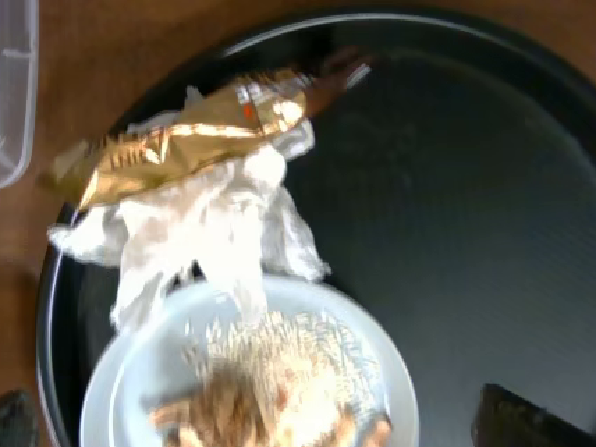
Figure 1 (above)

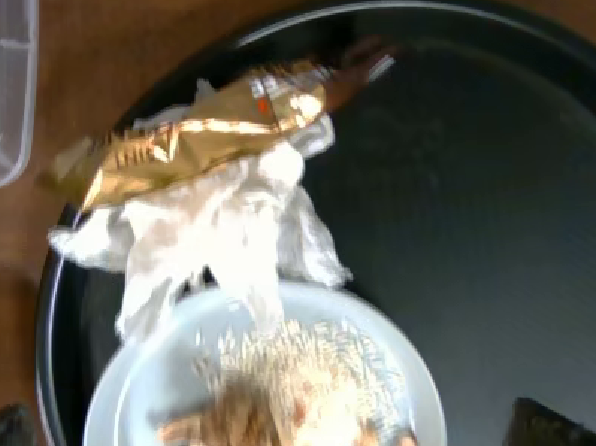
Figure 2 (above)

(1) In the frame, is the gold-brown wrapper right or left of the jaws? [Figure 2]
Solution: Left
